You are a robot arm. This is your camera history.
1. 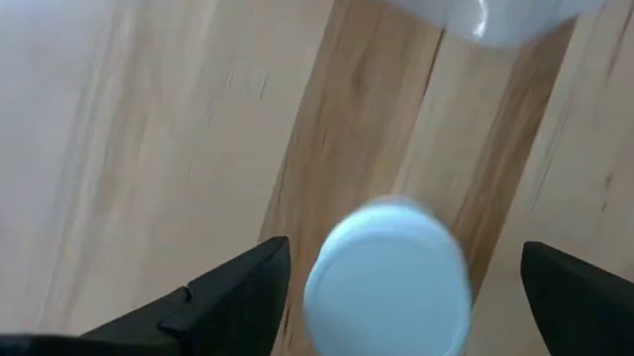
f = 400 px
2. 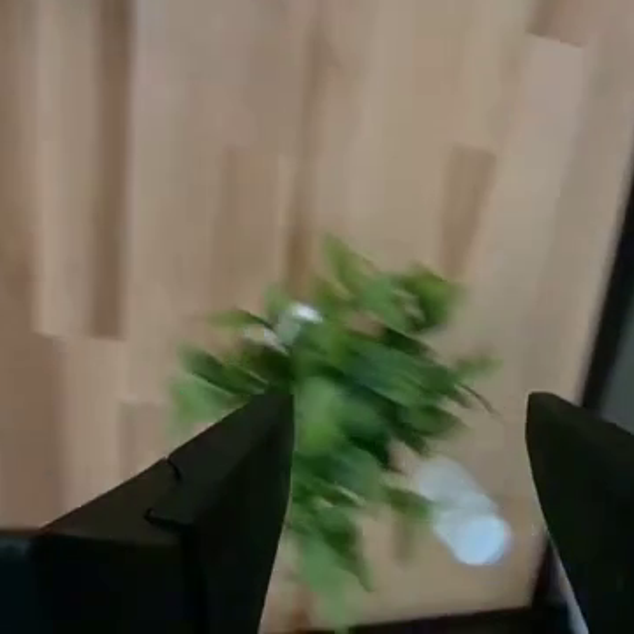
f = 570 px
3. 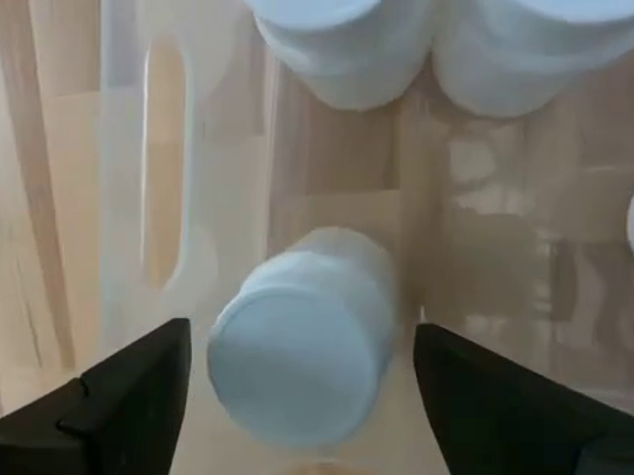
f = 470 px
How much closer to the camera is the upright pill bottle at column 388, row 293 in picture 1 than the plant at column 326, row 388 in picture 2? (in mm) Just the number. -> 138
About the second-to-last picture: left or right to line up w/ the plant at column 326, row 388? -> left
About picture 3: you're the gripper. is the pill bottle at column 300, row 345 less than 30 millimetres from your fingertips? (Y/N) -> Y
